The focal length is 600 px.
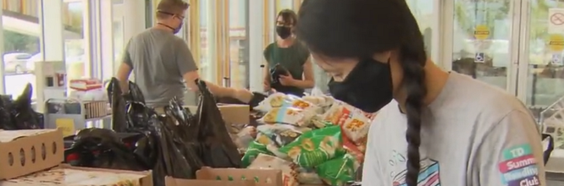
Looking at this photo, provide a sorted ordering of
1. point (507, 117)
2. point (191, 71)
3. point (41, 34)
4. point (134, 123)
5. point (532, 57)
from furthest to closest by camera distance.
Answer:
1. point (532, 57)
2. point (41, 34)
3. point (191, 71)
4. point (134, 123)
5. point (507, 117)

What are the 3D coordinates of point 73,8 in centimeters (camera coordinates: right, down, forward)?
(-157, -64, 449)

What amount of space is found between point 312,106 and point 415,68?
1.49 meters

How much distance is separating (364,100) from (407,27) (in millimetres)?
158

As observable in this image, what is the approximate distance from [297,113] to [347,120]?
22cm

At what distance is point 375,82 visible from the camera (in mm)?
1006

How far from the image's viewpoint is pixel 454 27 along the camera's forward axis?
19.0 ft

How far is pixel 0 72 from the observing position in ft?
11.8

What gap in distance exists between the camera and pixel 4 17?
3.71m

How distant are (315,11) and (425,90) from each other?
231 mm

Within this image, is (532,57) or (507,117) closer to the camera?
(507,117)

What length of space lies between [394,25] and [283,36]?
286 centimetres

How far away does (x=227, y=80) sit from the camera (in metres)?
5.82

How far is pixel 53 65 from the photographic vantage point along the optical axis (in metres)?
3.88

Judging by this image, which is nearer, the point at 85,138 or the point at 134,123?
the point at 85,138

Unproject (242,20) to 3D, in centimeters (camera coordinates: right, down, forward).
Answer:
(-39, -72, 589)

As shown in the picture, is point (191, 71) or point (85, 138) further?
point (191, 71)

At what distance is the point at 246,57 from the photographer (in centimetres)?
591

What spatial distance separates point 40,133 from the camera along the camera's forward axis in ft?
5.20

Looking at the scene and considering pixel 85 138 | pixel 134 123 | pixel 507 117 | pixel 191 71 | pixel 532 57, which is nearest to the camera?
pixel 507 117

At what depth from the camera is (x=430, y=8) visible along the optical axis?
5.73 m

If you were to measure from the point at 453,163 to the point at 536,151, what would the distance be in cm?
14

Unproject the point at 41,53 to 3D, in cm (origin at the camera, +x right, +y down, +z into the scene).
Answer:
(-166, -27, 412)
